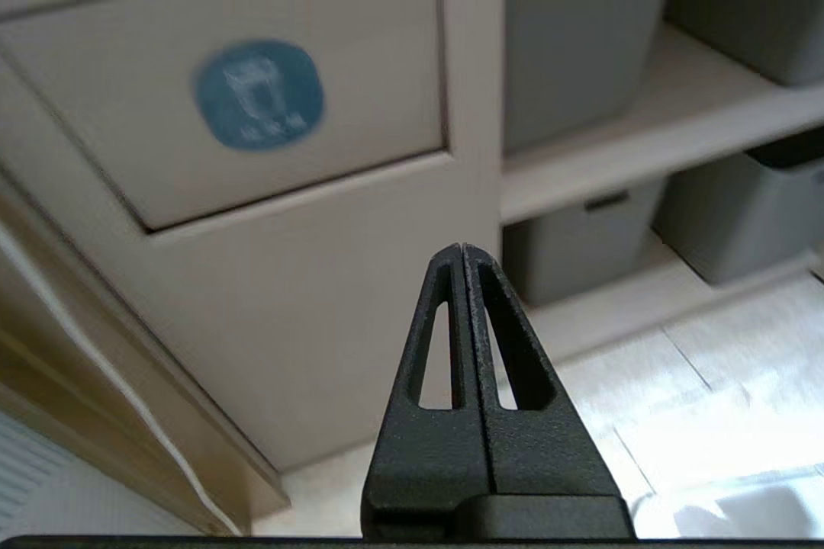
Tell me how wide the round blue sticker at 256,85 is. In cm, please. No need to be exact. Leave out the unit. 10
